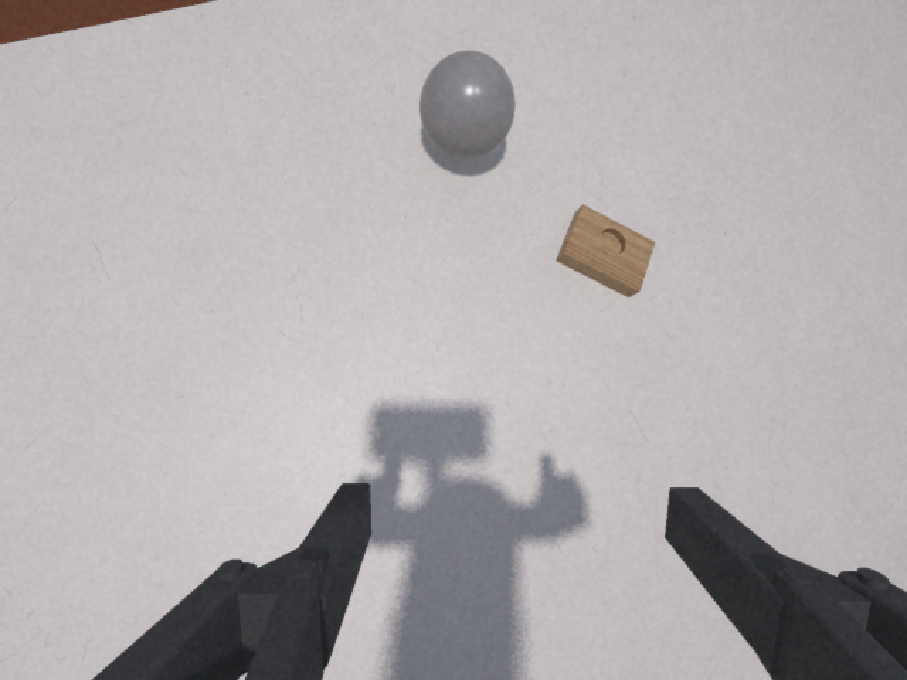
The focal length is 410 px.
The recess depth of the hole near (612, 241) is 7 mm.
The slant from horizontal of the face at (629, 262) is 0°.
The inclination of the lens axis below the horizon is 72°.
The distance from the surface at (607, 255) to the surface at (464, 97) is 158 mm.
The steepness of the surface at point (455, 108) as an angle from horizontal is 50°.
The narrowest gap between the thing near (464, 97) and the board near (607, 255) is 81 mm.
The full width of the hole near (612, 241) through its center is 23 mm.
